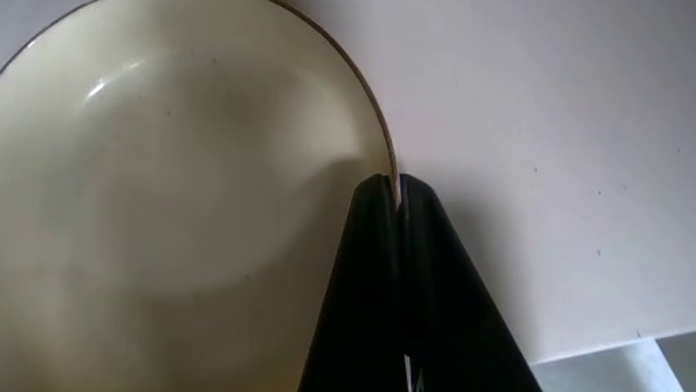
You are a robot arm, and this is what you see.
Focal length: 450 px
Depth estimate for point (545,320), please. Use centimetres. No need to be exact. 13 cm
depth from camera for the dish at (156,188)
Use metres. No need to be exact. 0.17 m
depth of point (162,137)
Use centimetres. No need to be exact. 17 cm
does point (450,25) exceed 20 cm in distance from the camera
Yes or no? No
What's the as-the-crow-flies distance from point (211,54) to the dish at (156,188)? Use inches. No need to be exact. 2 in
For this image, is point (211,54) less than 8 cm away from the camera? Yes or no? No
